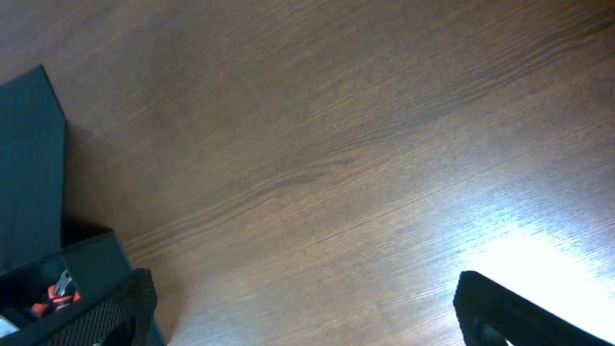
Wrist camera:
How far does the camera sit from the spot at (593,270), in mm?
about 351 millimetres
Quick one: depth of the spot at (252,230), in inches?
about 15.8 inches
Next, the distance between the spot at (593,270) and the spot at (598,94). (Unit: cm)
about 19.6 centimetres
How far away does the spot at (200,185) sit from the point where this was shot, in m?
about 0.405 metres
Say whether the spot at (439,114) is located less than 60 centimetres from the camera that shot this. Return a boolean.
true
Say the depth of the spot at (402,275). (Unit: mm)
about 381 millimetres
